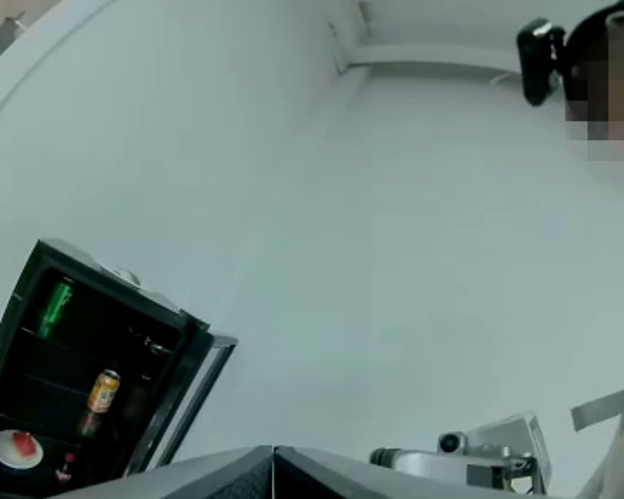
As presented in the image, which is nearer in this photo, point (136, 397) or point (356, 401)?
point (136, 397)

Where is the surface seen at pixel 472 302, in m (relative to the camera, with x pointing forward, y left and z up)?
(0.731, -0.480, -0.134)

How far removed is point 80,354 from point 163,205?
54.4cm

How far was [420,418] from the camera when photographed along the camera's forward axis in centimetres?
59.5

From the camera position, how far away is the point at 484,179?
0.95 meters

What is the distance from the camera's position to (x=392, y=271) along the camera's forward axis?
0.85 metres

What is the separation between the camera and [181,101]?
2.682 feet

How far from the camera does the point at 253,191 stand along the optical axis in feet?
3.76

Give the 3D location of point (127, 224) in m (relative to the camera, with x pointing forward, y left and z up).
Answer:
(0.718, 0.569, 0.108)

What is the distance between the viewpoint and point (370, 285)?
846 mm

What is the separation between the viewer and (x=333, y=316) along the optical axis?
0.82 metres

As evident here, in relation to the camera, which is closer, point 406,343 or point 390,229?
point 406,343

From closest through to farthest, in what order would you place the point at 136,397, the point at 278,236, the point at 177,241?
the point at 136,397 → the point at 177,241 → the point at 278,236

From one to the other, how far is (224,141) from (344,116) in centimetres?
67.4

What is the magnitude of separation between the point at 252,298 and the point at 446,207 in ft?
2.54

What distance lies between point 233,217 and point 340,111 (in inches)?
33.03

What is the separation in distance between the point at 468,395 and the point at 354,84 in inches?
63.58

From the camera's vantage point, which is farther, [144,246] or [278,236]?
[278,236]

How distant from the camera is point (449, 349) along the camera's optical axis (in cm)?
67.7

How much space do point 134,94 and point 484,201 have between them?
3.872 feet

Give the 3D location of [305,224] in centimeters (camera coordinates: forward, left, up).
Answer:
(105.6, 2.3, 9.9)

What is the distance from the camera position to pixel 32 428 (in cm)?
35.9

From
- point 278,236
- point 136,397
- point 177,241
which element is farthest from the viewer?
point 278,236
